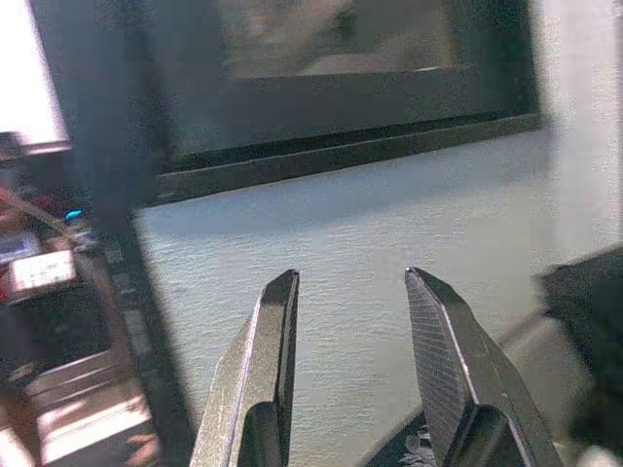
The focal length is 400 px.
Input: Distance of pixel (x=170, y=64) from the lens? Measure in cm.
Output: Along the camera's viewing axis, pixel (x=170, y=64) is 33.0cm out.
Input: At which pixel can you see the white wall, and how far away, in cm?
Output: (x=389, y=223), 45.0cm
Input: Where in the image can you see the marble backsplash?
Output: I can't see the marble backsplash here.
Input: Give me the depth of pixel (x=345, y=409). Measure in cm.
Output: In this image, the depth of pixel (x=345, y=409) is roughly 42.6cm.
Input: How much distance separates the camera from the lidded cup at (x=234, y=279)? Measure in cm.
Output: There isn't a lidded cup in this view.
